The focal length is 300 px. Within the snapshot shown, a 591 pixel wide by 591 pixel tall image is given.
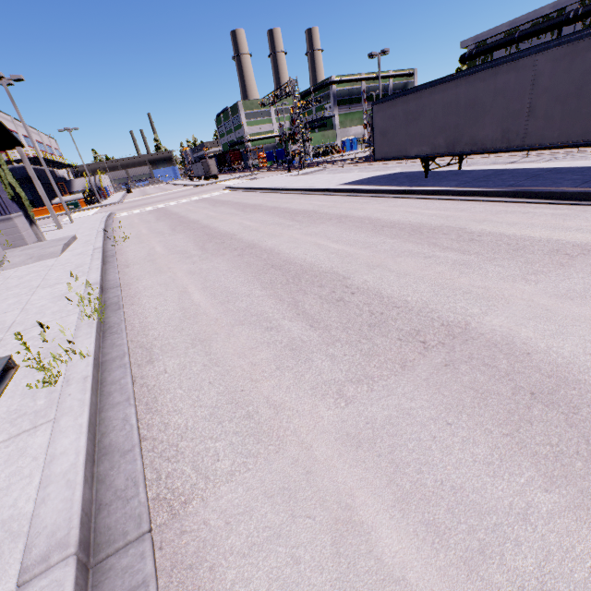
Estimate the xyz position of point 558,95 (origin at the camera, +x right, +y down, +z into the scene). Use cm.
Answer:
(763, -581, 859)

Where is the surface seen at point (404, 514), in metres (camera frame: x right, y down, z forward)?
(0.77, 1.57, 2.11)

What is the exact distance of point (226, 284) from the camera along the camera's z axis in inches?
264

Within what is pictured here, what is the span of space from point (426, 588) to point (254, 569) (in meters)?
1.08

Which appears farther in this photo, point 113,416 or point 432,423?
point 113,416

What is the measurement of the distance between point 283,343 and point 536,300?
11.9ft

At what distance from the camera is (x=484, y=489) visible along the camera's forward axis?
2.16 m

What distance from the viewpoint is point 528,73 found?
29.6 feet

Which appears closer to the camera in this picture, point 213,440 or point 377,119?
point 213,440

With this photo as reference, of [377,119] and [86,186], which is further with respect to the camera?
[86,186]

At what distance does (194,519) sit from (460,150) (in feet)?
46.3

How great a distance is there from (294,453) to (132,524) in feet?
4.45

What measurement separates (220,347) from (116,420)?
1550mm

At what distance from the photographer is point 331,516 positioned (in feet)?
7.14

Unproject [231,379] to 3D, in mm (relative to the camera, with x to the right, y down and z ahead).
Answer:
(-815, 1061, 3752)

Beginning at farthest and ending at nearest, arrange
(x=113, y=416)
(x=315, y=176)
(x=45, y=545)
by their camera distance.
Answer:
1. (x=315, y=176)
2. (x=113, y=416)
3. (x=45, y=545)

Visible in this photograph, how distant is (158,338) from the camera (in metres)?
5.02

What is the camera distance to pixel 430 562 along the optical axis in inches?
73.0

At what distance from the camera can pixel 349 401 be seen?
311 cm

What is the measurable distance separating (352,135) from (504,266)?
7472cm

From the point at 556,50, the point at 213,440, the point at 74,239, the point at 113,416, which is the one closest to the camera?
the point at 213,440

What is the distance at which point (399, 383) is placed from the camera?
10.5ft

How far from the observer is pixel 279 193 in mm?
20484
